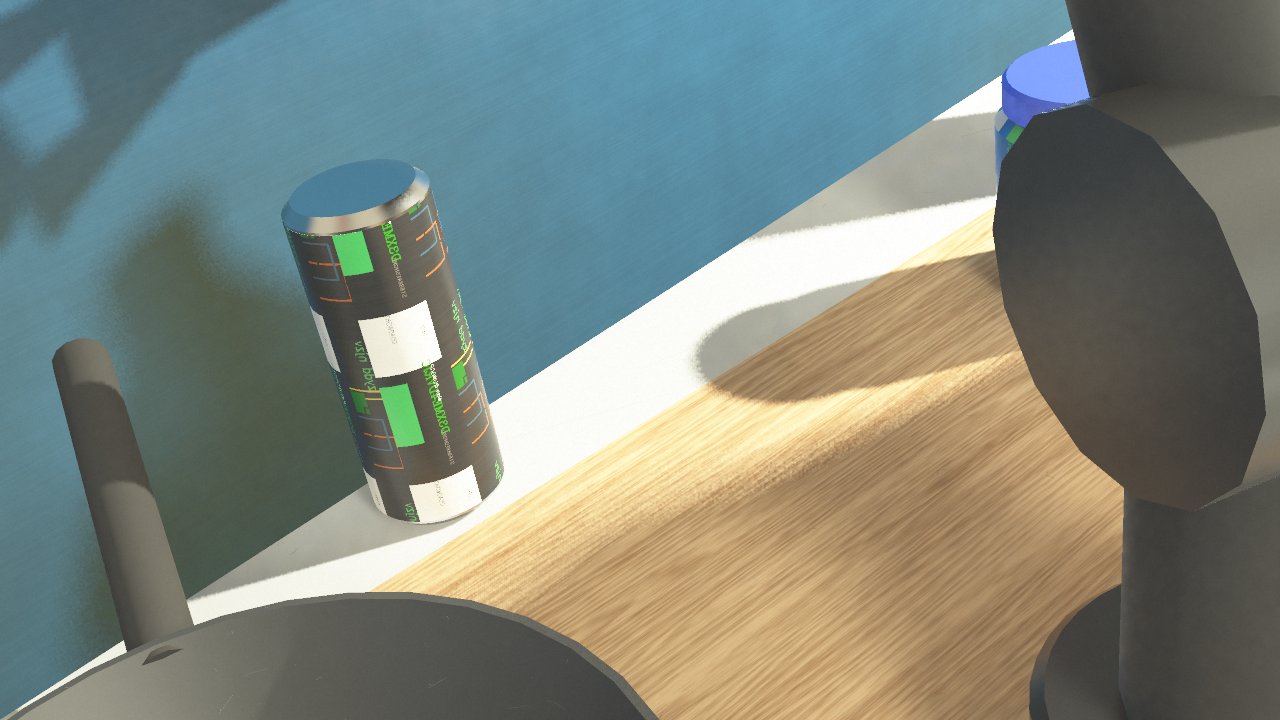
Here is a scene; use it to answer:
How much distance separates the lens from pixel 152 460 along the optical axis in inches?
31.25

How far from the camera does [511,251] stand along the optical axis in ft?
3.077

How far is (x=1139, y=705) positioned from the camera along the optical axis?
35.6cm

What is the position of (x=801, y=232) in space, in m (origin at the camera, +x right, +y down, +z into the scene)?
(0.080, -0.063, 0.697)

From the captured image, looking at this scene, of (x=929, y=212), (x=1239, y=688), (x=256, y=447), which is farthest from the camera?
(x=256, y=447)

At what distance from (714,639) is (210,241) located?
0.439 m

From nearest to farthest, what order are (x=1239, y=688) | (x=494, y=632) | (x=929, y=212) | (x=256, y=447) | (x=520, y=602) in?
(x=1239, y=688)
(x=494, y=632)
(x=520, y=602)
(x=929, y=212)
(x=256, y=447)

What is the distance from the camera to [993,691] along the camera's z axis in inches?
16.85

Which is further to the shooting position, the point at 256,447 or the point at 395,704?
the point at 256,447

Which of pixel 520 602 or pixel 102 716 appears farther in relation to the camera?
pixel 520 602

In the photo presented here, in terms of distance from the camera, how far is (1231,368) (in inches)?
10.01

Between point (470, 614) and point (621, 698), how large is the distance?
6.3 centimetres

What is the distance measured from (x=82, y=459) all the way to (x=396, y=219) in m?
0.150

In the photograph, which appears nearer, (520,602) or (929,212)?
(520,602)

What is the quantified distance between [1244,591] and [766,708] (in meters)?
0.168

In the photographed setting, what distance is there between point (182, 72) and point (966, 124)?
421 millimetres

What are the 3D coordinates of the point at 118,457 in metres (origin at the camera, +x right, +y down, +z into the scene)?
(-0.187, 0.035, 0.506)

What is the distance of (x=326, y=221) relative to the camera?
0.474m

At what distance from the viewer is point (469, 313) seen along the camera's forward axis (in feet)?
3.044

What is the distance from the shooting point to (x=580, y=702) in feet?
1.327

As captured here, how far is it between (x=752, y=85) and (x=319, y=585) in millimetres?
643

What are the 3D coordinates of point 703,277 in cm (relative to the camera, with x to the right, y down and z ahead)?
(3.0, -4.0, 67.4)

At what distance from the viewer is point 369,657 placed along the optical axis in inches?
17.43
